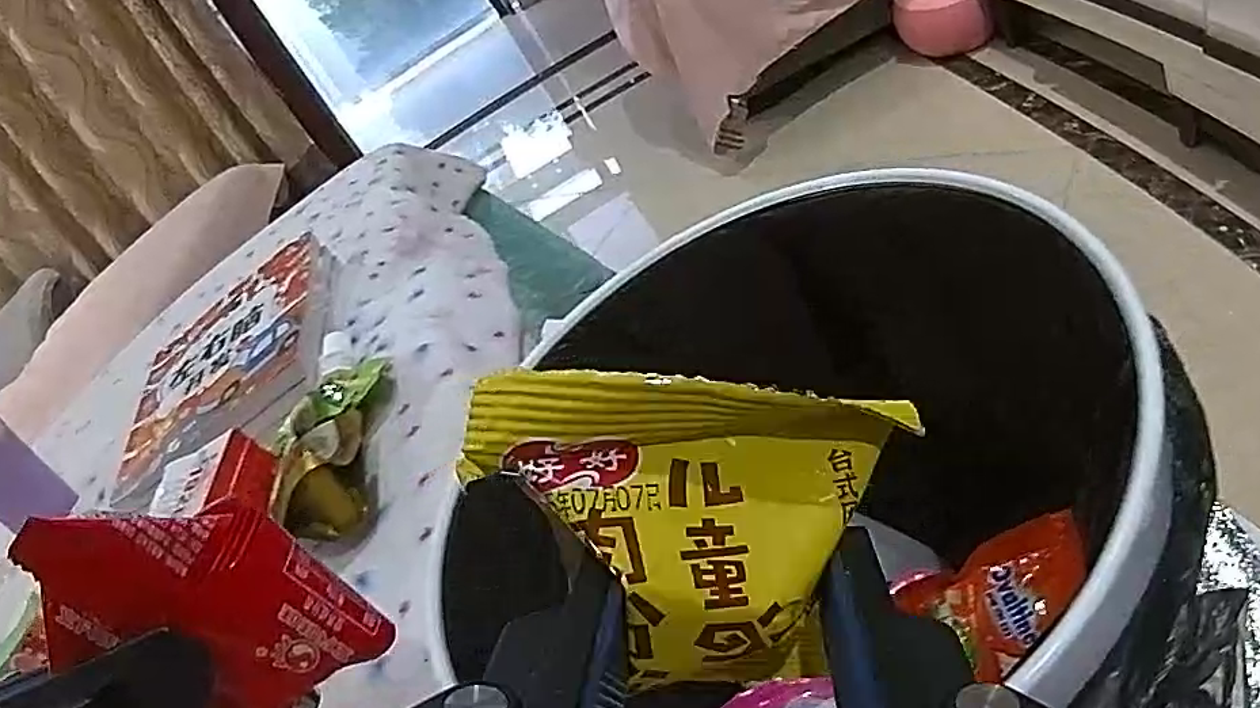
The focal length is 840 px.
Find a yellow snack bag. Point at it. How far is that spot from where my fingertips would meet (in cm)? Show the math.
Where the fingertips would meet: pixel (726, 560), depth: about 12.9 cm
Yellow snack bag: pixel (720, 493), depth: about 11.5 cm
Forward = object depth - fingertip depth = 11.5 - 12.9 = -1.4 cm
Right of the fingertips: about -0.1 cm
Down from the fingertips: about -1.4 cm
Distance = sqrt(forward^2 + right^2 + down^2) = sqrt((-1.4)^2 + (-0.1)^2 + (-1.4)^2) = 2.0 cm
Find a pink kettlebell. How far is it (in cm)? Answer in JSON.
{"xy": [940, 15], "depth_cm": 132.7}
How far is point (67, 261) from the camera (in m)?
2.031
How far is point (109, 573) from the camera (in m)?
0.135
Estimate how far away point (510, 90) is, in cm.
263.4
